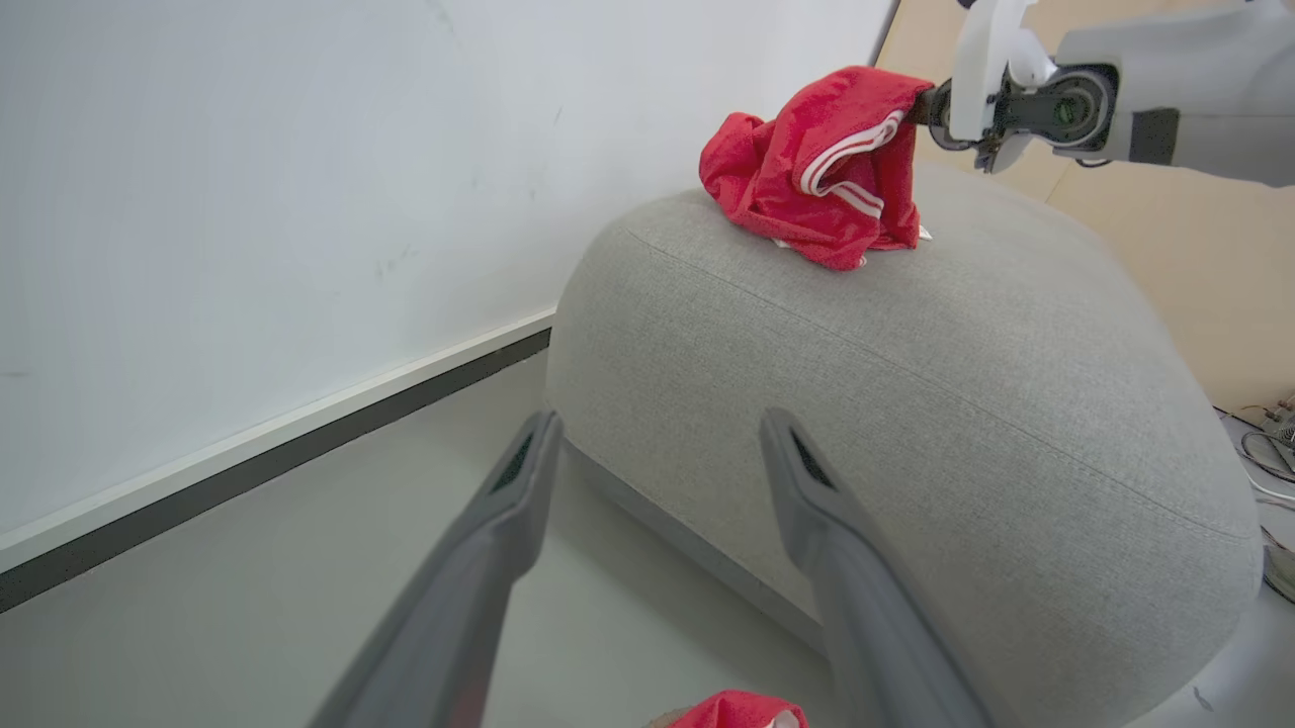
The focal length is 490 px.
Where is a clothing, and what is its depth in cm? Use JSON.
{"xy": [806, 173], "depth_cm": 33.0}
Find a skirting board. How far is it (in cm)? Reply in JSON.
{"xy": [379, 390], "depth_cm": 55.7}
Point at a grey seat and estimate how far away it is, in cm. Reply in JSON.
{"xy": [977, 372], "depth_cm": 32.3}
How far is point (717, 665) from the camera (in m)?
0.465
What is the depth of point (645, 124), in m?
0.721
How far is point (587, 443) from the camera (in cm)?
48.1
